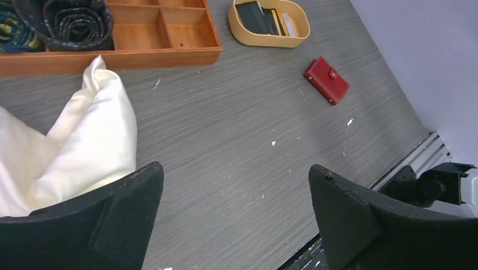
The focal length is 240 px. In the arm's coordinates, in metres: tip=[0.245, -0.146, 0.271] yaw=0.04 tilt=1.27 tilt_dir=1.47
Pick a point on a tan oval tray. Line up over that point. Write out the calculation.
Tan oval tray: at (249, 39)
Going straight down, the gripper lands at: (169, 203)
Error right in the image ≈ 0.121 m
Error up in the image ≈ 0.327 m
Image right, in the arm's axes = (cos(yaw), sin(yaw)) = (cos(0.04), sin(0.04)) = (0.999, 0.040)
Image up, in the arm's axes = (-sin(yaw), cos(yaw)) = (-0.040, 0.999)
Move = error right × image right + error up × image up = 0.121 × (0.999, 0.040) + 0.327 × (-0.040, 0.999) = (0.108, 0.332) m
Goal = tip + move = (0.245, -0.146) + (0.108, 0.332) = (0.353, 0.186) m
Length of the move = √(0.108² + 0.332²) = 0.349 m
Lined up to begin with (within 0.02 m)? 0.349 ≥ 0.02, so no
